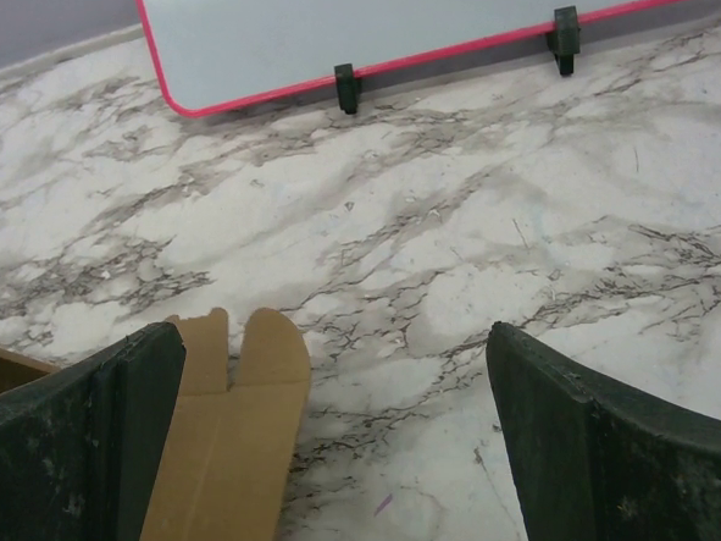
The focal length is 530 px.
- Pick the farther one: the spot at 503,334 or the spot at 691,431. Return JSON.
- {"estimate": "spot at 503,334"}
- Estimate depth: the spot at 67,264. Measure in centimeters. Return JSON.
- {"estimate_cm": 39.5}
- what depth is the spot at 488,242 at
Measure in centimeters. Return JSON.
- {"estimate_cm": 31.1}
